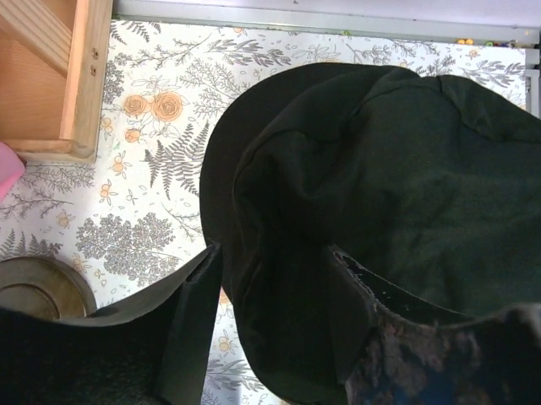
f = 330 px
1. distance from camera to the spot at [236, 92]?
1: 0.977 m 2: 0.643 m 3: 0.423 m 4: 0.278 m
3
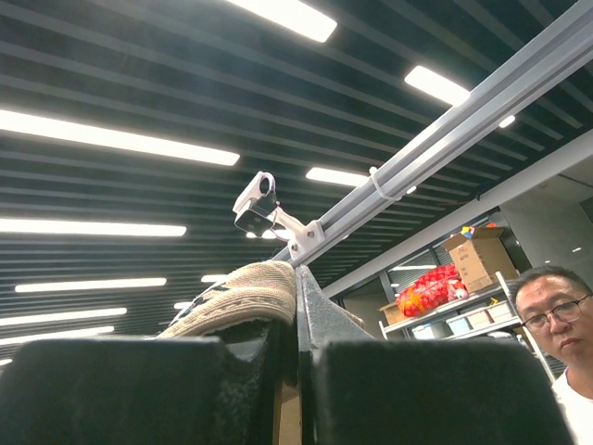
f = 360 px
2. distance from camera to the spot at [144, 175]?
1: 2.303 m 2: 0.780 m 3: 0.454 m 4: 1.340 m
1
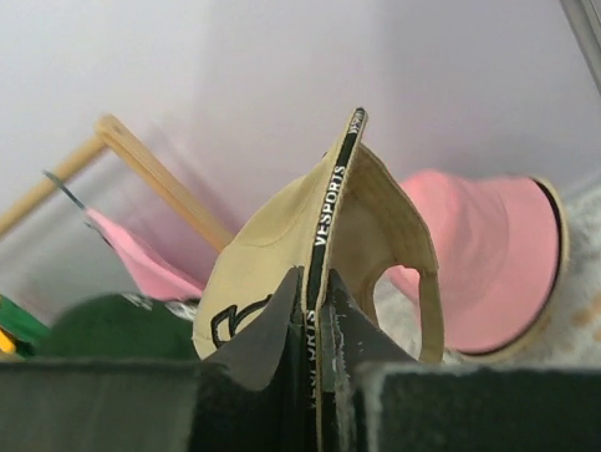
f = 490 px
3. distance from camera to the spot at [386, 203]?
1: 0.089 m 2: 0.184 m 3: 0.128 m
2
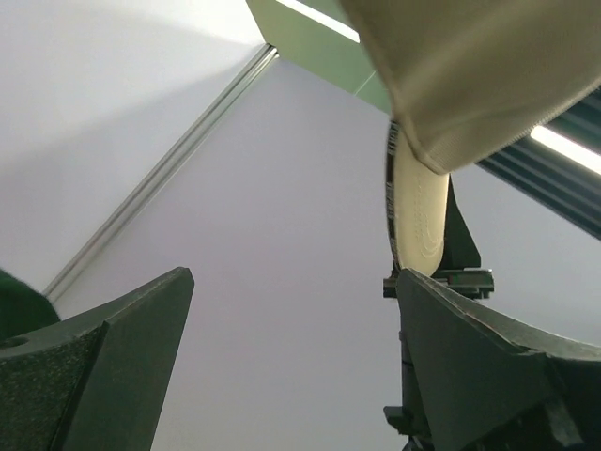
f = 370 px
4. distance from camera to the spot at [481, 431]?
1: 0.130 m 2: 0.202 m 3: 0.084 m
3
